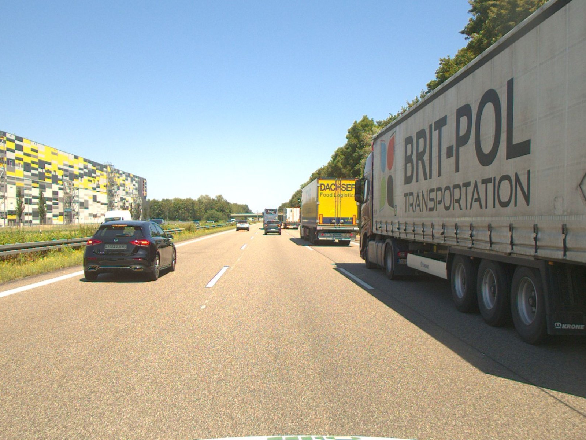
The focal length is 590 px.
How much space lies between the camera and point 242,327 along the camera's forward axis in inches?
332

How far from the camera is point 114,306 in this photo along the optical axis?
33.8 ft

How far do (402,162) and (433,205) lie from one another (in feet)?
9.15

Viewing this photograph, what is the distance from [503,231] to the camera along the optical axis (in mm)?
8290

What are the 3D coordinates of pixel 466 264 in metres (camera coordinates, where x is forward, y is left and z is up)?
(10.41, -3.04, -0.74)

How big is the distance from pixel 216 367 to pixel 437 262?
6756 mm

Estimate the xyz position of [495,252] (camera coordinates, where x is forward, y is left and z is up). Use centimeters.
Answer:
(867, -295, -45)

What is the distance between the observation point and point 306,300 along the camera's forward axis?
37.7 ft

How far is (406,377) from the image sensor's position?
5901 mm

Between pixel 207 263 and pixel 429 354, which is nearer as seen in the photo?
pixel 429 354

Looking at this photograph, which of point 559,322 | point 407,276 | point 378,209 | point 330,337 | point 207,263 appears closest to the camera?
point 559,322

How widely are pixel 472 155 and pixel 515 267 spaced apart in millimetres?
2129

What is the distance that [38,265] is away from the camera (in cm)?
1693

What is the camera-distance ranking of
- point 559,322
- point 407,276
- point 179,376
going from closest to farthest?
point 179,376, point 559,322, point 407,276

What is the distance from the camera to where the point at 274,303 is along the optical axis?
35.9 ft

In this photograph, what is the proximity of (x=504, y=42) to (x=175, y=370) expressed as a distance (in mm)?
6087

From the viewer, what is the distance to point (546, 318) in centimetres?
732

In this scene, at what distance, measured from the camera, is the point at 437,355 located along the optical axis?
6921 mm

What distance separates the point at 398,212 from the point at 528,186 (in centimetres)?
734

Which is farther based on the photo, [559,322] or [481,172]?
[481,172]

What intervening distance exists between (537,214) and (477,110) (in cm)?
257

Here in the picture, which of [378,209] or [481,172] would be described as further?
[378,209]

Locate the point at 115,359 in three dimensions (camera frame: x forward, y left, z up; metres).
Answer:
(6.42, 1.93, -1.45)
